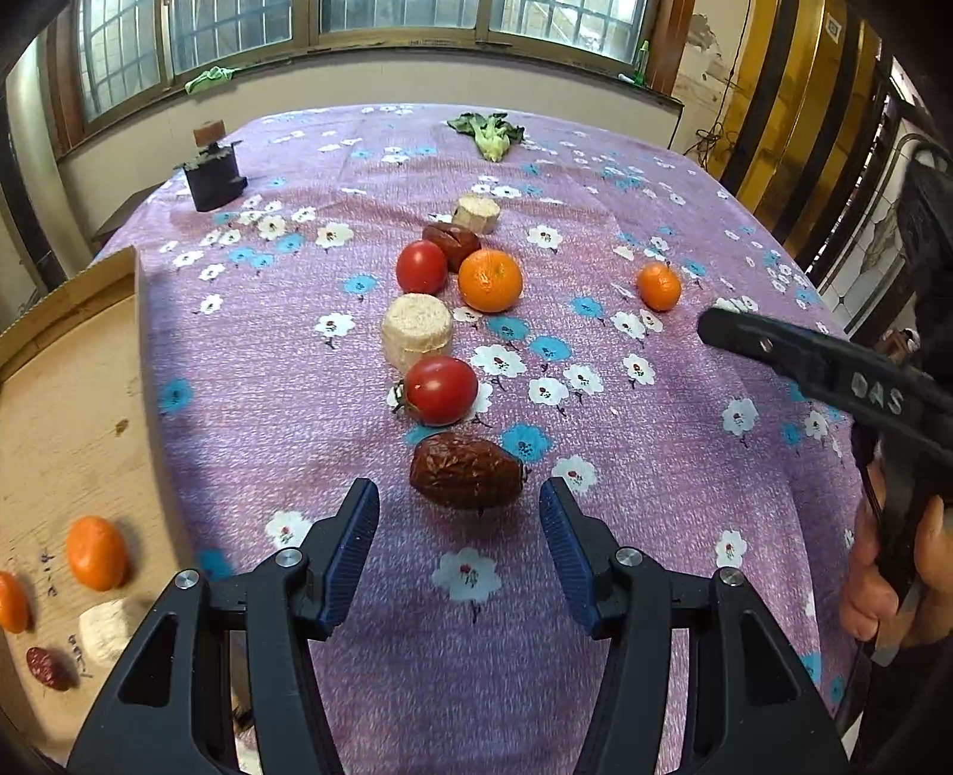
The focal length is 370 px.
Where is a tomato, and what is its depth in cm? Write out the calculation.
Position in the image: (441, 391)
Endpoints: (404, 390), (477, 390)
Apparent span = 477 − 404 = 73 px
Physical span ≈ 3.1 cm
Depth = focal length × physical span ÷ apparent span = 370 × 3.1 ÷ 73 = 15.7 cm
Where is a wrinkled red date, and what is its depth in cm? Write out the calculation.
Position in the image: (466, 470)
Endpoints: (412, 459), (522, 487)
Apparent span = √((522 − 412)² + (487 − 459)²) = 114 px
Physical span ≈ 4.4 cm
Depth = focal length × physical span ÷ apparent span = 370 × 4.4 ÷ 114 = 14.3 cm
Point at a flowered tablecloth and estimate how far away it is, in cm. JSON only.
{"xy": [655, 536], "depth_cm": 14.1}
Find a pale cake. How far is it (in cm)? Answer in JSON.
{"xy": [416, 331], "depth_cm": 15.9}
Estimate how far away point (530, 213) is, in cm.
28.3
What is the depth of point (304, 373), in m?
0.176
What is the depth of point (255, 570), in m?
0.070
